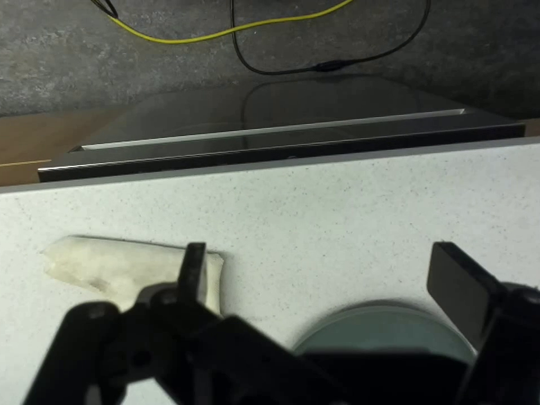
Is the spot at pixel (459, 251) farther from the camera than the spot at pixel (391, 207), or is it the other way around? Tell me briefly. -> I'd go with the spot at pixel (391, 207).
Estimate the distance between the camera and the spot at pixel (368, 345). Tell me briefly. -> I'd estimate 519 mm.
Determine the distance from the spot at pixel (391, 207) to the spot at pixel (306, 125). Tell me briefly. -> Close to 192 mm.
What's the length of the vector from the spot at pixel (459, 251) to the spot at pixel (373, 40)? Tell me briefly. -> Just about 1177 mm.
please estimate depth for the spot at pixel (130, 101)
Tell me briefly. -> Depth: 1250 mm.
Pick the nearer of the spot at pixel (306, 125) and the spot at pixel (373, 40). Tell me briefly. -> The spot at pixel (306, 125) is closer.
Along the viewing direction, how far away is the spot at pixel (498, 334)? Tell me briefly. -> Looks like 97 mm.
